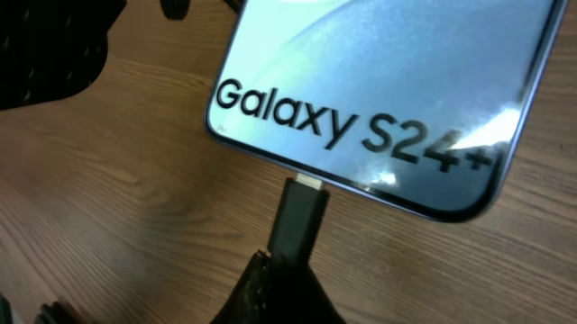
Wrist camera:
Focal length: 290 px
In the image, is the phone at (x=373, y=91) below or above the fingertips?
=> above
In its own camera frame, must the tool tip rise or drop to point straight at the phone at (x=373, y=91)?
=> up
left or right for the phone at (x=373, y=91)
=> right
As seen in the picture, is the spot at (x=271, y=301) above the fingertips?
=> no
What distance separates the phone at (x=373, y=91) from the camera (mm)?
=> approx. 66 millimetres
